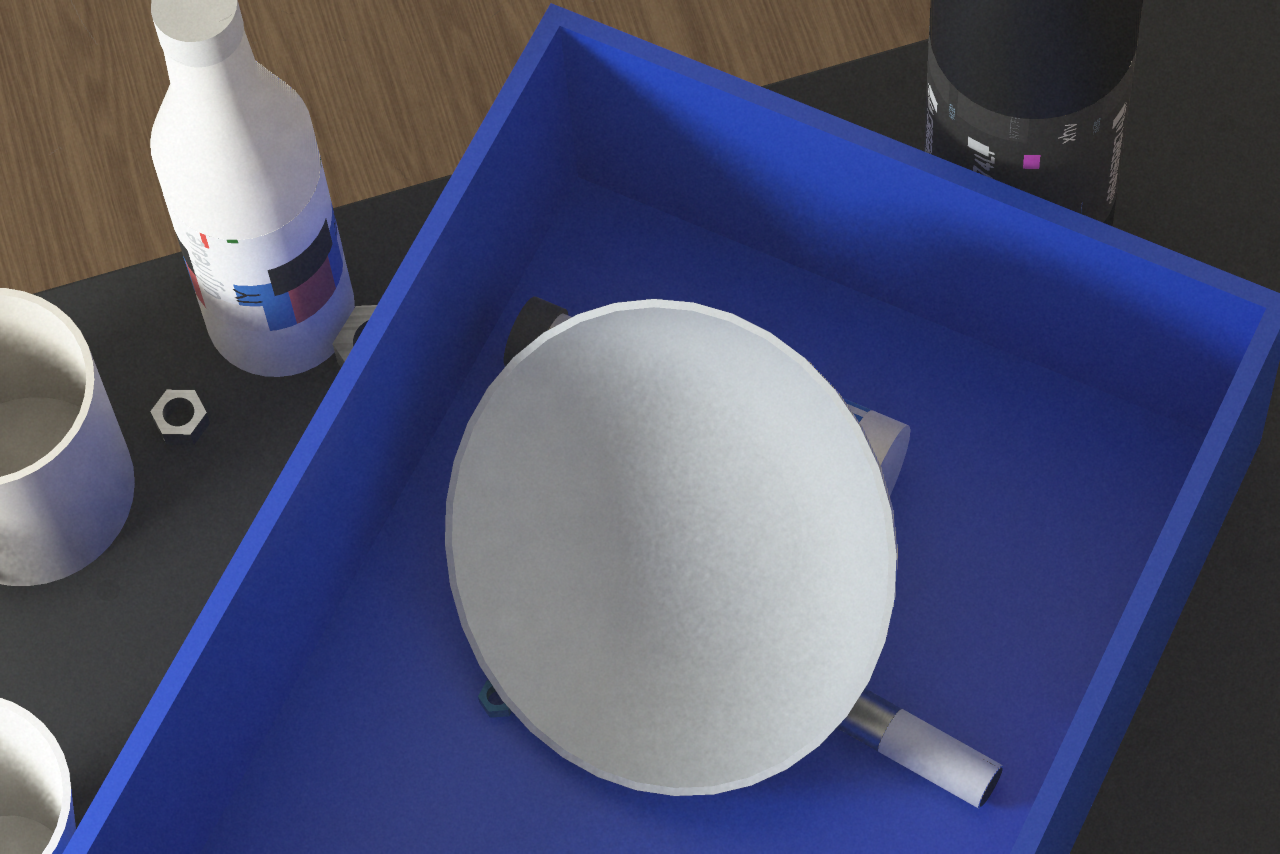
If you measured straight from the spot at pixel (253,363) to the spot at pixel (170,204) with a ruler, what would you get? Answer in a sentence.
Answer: The 3D distance between the spot at pixel (253,363) and the spot at pixel (170,204) comes to 0.11 m.
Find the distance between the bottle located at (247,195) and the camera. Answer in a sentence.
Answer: The picture puts the bottle located at (247,195) at a depth of 1.41 m.
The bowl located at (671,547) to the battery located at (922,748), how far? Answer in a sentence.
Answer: Measured in 3D, the distance from the bowl located at (671,547) to the battery located at (922,748) is 0.12 m.
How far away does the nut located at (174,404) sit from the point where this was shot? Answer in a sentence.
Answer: The nut located at (174,404) has a depth from the camera of 1.53 m.
